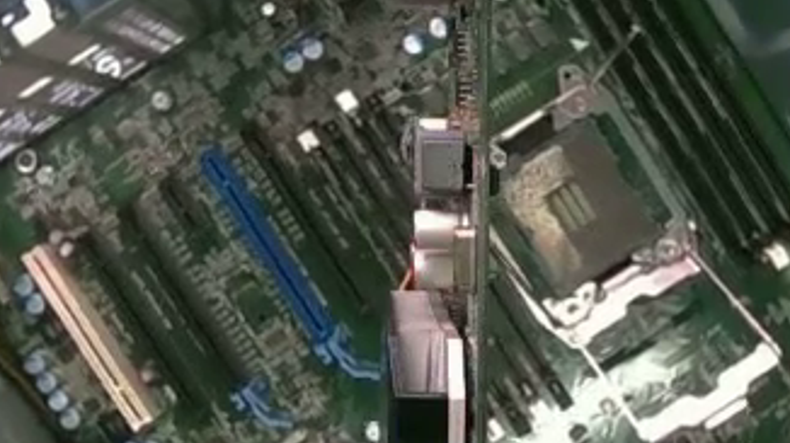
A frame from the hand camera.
Gust hitting the processor chip at (570, 202) on its centre-facing side: would it move right or left in the photo?
right
Suppose a half-photo thumbnail must exclude the processor chip at (570, 202). Which half, right or left, should it show?
left
